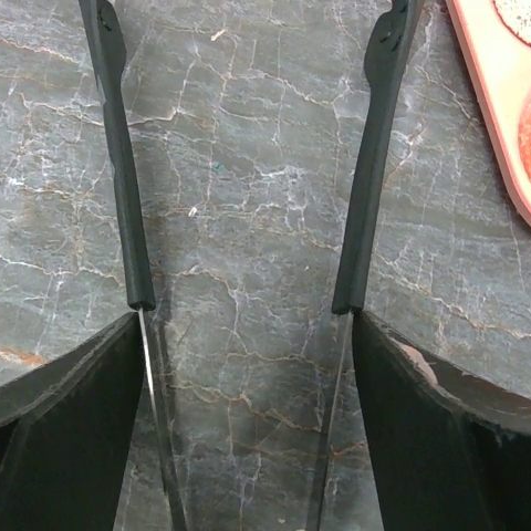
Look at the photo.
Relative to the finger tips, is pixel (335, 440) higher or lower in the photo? lower
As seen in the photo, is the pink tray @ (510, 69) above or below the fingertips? above
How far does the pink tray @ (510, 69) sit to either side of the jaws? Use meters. right: 0.101m
